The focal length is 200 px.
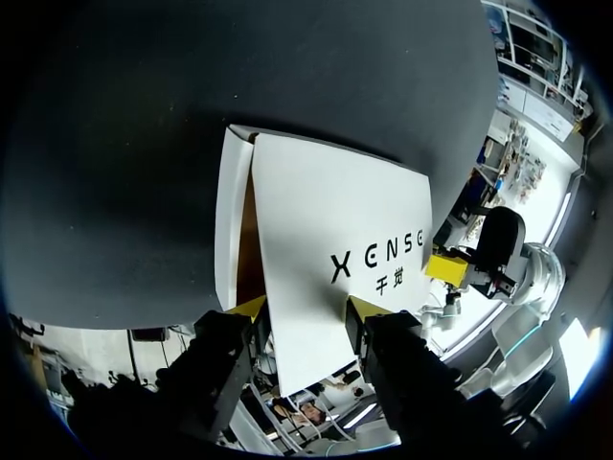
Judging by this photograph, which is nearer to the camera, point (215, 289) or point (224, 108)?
point (224, 108)

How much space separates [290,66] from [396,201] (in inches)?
4.85

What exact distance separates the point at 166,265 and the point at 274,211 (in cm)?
11.0

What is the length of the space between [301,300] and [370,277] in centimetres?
5.8

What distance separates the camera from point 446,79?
16.7cm

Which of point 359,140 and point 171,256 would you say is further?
point 359,140

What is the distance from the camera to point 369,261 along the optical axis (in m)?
0.128

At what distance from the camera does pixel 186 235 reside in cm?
12.3

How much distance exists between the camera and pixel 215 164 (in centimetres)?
10.8

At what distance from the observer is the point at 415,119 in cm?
18.2

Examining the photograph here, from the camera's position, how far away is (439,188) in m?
0.345

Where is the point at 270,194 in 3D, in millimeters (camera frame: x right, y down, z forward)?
(-16, -13, 82)

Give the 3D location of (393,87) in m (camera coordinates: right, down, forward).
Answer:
(0.076, -0.124, 0.140)

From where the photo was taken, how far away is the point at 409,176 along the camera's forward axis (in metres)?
0.166

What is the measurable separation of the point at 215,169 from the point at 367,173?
94mm

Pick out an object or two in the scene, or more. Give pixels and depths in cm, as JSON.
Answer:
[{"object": "lid", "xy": [335, 220], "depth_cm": 10.5}]

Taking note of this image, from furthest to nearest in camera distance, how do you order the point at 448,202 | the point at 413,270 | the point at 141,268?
the point at 448,202 > the point at 413,270 > the point at 141,268

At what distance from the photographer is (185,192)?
0.107m
